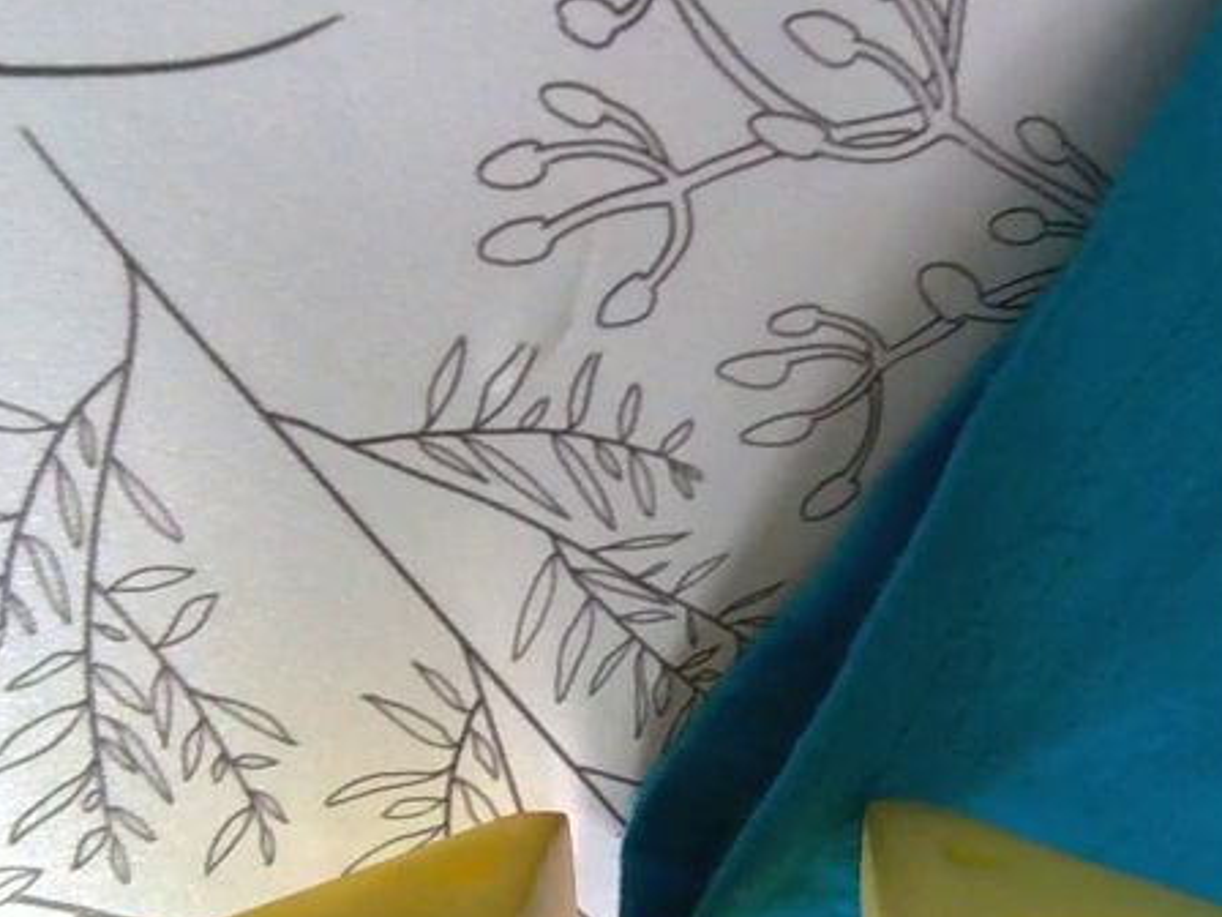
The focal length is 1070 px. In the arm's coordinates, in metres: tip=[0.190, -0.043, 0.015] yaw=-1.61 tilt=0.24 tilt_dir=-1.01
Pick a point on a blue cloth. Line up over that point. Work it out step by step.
Blue cloth: pixel (1196, 607)
Where the gripper would land: (719, 860)
Error right in the picture ≈ 0.043 m
Error up in the picture ≈ 0.021 m
Picture right, in the arm's axes = (cos(yaw), sin(yaw)) = (cos(-1.61), sin(-1.61)) = (-0.039, -0.999)
Picture up, in the arm's axes = (-sin(yaw), cos(yaw)) = (0.999, -0.039)
Move = error right × picture right + error up × picture up = 0.043 × (-0.039, -0.999) + 0.021 × (0.999, -0.039) = (0.019, -0.044) m
New position = tip + move = (0.190, -0.043) + (0.019, -0.044) = (0.209, -0.087) m
Length of the move = √(0.019² + (-0.044)²) = 0.048 m
Lined up to begin with (within 0.02 m)? 0.048 ≥ 0.02, so no
